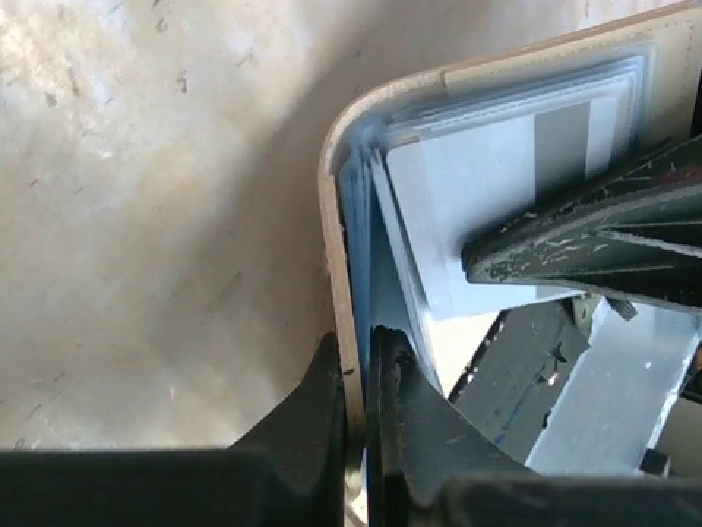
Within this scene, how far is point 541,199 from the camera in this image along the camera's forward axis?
16.6cm

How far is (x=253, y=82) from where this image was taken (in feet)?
0.460

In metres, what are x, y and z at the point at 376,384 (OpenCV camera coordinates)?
(0.005, 0.022, 0.116)

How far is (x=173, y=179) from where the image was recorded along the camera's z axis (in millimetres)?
131

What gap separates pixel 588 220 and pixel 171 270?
0.101 meters

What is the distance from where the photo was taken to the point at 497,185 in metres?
0.160

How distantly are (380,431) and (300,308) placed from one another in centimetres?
8.7

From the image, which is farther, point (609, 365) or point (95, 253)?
point (609, 365)

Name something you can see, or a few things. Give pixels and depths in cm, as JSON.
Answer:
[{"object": "credit cards", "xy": [470, 207], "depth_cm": 16.5}]

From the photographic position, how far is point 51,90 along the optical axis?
0.107m

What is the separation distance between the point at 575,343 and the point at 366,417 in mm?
302

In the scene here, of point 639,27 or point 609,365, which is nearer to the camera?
point 639,27

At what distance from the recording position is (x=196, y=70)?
0.128 meters

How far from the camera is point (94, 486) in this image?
34mm

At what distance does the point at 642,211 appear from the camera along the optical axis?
0.160 meters

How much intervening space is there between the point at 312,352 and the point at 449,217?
2.21 inches

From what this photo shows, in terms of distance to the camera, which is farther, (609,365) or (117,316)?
(609,365)

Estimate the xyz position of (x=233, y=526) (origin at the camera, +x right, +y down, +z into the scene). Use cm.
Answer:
(-0.6, 1.3, 3.2)
